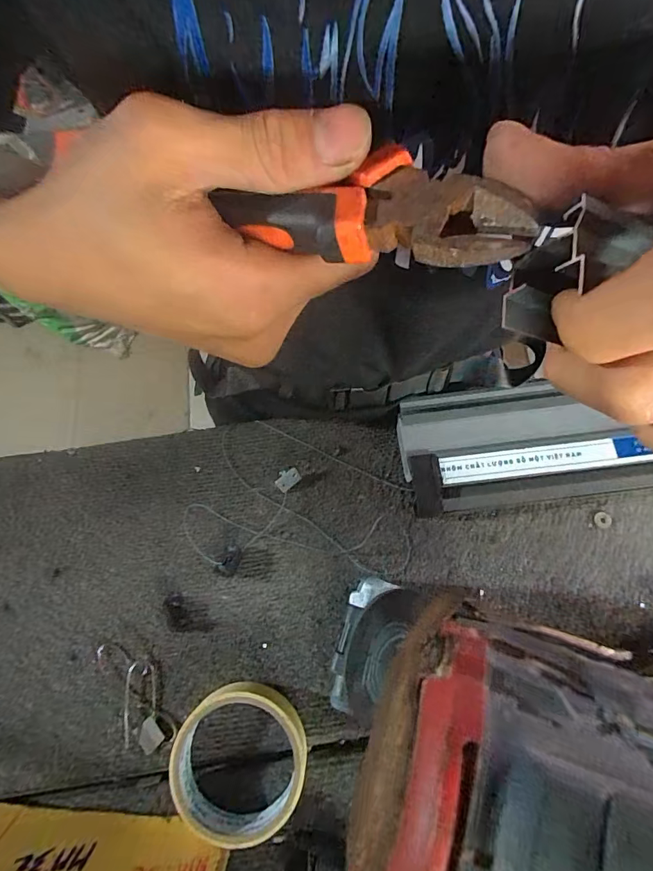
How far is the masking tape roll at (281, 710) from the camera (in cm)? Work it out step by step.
Opposite edges: (238, 682), (238, 849)
Actual size ~ 11.3 cm
Size in the image = 849 - 682 = 167 px
Focal length ~ 430 px
Distance = focal length * actual size / size in the image = 430 * 11.3 / 167 = 29.1 cm
